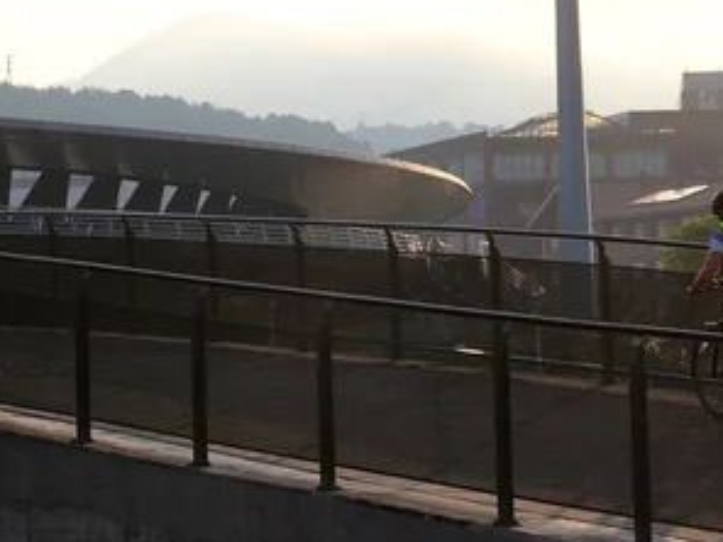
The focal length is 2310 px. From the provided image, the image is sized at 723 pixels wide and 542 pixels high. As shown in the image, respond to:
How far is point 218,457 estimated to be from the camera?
1220cm

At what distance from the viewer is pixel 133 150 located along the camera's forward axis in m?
73.2

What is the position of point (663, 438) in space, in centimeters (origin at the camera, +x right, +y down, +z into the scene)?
(134, 74, 1024)

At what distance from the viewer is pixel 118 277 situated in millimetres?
13166

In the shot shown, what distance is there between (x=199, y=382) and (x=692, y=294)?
4.47m

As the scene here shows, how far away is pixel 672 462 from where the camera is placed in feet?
33.3

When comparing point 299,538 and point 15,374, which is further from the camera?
point 15,374

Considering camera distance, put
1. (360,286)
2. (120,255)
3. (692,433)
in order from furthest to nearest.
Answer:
1. (120,255)
2. (360,286)
3. (692,433)

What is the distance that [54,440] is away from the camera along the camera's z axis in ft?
41.4

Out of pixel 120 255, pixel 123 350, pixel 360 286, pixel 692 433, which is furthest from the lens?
pixel 120 255

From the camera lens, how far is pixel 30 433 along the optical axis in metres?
12.8

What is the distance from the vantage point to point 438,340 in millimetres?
11687

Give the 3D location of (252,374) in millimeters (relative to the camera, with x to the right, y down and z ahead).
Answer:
(-575, 549, 12233)

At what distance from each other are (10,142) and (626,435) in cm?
6032

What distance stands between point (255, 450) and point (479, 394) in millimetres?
1632

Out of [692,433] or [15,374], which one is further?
[15,374]

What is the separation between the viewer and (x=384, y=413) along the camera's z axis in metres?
11.6

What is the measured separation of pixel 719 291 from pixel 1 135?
52480mm

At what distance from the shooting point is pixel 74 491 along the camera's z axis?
488 inches

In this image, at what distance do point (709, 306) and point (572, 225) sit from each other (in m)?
11.7

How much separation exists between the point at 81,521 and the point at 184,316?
48.2 inches

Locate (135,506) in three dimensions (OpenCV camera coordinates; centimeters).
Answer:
(-118, 123, 1210)

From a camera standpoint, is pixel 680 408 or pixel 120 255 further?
pixel 120 255
